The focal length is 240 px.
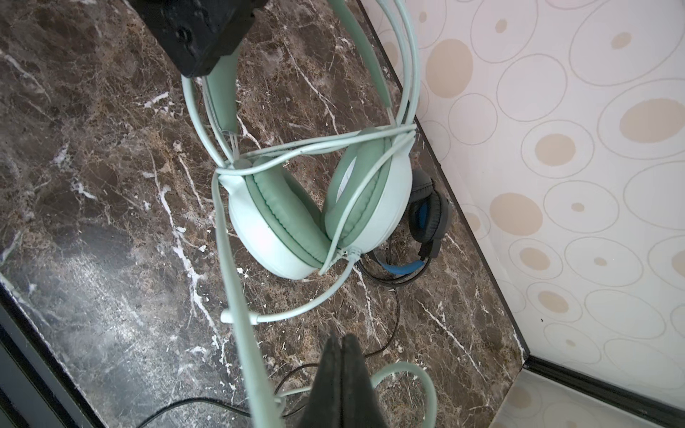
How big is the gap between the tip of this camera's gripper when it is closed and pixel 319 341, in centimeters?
36.6

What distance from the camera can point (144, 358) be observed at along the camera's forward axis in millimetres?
321

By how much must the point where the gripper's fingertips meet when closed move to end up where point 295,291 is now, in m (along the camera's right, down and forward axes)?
(-0.079, 0.080, 0.320)

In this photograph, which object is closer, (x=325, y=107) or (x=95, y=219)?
(x=95, y=219)

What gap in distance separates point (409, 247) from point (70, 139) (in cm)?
57.3

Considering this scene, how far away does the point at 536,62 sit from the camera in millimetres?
397

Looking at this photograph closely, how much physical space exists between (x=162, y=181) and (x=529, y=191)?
670 millimetres

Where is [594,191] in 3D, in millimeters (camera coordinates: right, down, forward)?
(440, -32, 417)

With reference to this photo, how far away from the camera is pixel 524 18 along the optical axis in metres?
0.383

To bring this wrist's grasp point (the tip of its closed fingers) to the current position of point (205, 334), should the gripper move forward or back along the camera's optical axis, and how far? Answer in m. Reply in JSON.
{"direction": "forward", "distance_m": 0.258}

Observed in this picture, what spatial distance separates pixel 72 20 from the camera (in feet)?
1.093

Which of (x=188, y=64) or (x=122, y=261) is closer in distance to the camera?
(x=188, y=64)

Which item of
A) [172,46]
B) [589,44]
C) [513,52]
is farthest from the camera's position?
[513,52]

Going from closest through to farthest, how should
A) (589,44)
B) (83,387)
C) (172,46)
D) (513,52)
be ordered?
(172,46), (83,387), (589,44), (513,52)

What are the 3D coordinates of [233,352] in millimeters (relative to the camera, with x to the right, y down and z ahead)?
(-166, 202, 365)

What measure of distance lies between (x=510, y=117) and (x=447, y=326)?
16.99 inches

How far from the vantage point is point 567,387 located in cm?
60.5

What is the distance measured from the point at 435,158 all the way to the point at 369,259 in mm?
315

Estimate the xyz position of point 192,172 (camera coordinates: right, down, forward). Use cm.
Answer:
(-23.2, -5.6, 37.1)

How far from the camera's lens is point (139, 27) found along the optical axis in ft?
1.198

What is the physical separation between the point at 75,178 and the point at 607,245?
0.850 meters

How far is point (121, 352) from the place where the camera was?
313 millimetres

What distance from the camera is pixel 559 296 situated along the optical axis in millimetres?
550

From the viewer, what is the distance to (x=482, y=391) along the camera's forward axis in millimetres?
564

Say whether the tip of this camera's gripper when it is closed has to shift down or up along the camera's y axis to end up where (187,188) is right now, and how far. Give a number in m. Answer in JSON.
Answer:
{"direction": "up", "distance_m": 0.083}

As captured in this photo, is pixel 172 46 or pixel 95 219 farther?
pixel 95 219

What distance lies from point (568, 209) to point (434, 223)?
0.263 m
